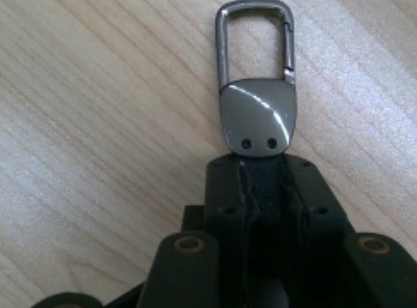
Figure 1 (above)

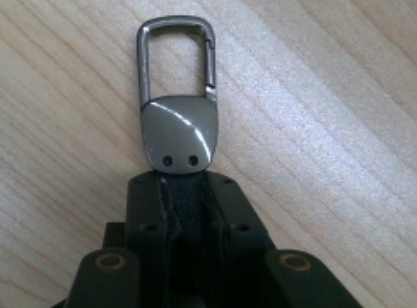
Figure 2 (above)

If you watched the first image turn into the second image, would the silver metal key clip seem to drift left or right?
Left.
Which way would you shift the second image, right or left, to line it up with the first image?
Right.
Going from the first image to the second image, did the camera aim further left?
No.
